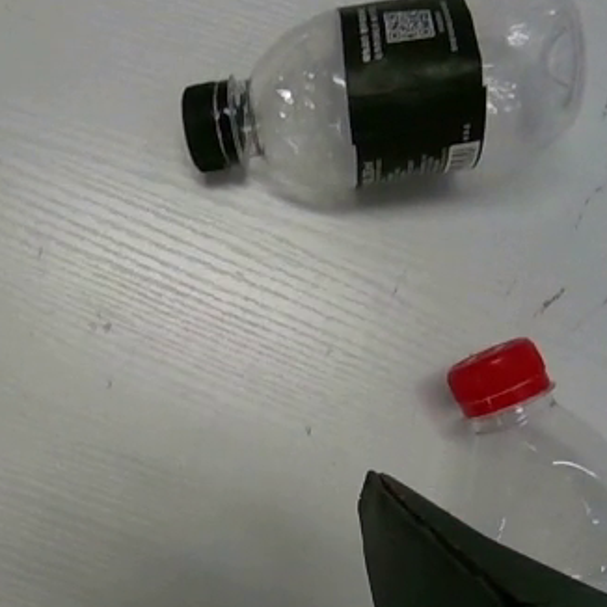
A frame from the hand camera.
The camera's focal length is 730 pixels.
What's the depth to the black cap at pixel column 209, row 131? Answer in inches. 10.6 in
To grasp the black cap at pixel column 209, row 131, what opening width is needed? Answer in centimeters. 1.7 cm
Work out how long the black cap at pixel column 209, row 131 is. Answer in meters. 0.030 m
